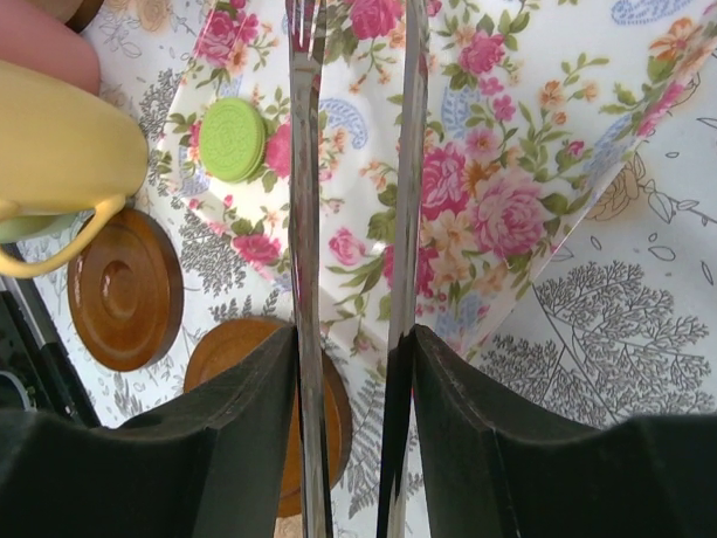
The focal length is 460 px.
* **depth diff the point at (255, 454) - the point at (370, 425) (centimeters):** -14.0
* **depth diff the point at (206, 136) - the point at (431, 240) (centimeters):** 5.2
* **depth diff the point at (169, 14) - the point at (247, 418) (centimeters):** 20.1
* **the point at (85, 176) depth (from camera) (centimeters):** 25.8
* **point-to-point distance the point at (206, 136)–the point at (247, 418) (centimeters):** 21.3
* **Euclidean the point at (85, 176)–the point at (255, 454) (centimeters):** 23.5
